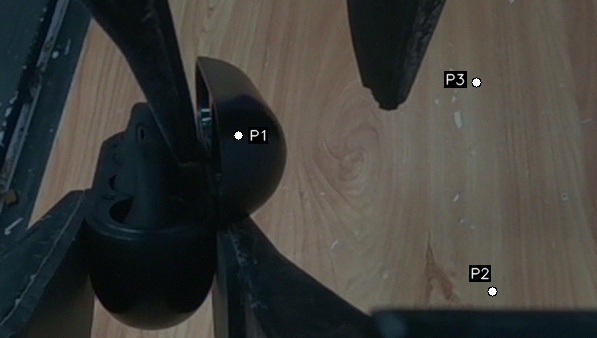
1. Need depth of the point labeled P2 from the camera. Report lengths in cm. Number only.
27.9
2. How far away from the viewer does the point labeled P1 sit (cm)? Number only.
11.9
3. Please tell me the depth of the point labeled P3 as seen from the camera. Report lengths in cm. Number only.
32.2
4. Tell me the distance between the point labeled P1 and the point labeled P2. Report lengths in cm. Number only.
18.8
